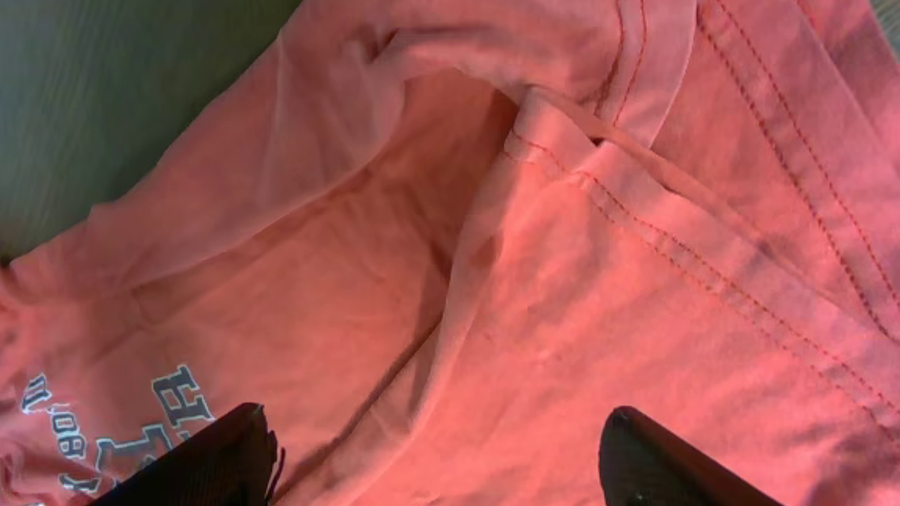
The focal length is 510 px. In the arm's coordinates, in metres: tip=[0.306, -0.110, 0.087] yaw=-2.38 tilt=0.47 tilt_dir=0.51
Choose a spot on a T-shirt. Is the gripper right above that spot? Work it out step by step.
T-shirt: at (545, 201)
Where the gripper would land: (557, 270)
Gap right in the image ≈ -0.006 m
Gap up in the image ≈ 0.024 m
Image right, in the arm's axes = (cos(yaw), sin(yaw)) = (cos(-2.38), sin(-2.38)) = (-0.724, -0.690)
Image up, in the arm's axes = (-sin(yaw), cos(yaw)) = (0.690, -0.724)
Move = gap right × image right + gap up × image up = -0.006 × (-0.724, -0.690) + 0.024 × (0.690, -0.724) = (0.021, -0.013) m
New position = tip + move = (0.306, -0.110) + (0.021, -0.013) = (0.327, -0.123) m
Distance to move = √(0.021² + (-0.013)²) = 0.025 m
Lined up (within 0.02 m)? 0.025 ≥ 0.02, so no
